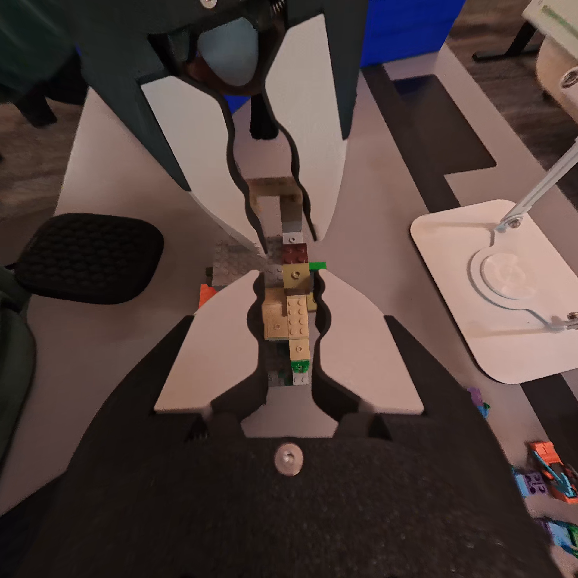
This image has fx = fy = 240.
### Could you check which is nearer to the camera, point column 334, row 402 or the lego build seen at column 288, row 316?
Point column 334, row 402

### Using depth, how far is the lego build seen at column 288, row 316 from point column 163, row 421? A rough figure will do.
141 millimeters

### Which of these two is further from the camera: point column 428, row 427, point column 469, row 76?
Point column 469, row 76

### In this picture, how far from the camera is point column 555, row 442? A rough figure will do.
237 millimeters

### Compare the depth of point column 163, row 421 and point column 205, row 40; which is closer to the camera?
Point column 163, row 421

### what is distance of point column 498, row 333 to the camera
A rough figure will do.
276 millimeters

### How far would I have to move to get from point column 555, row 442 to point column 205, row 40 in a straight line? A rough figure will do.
410 millimeters

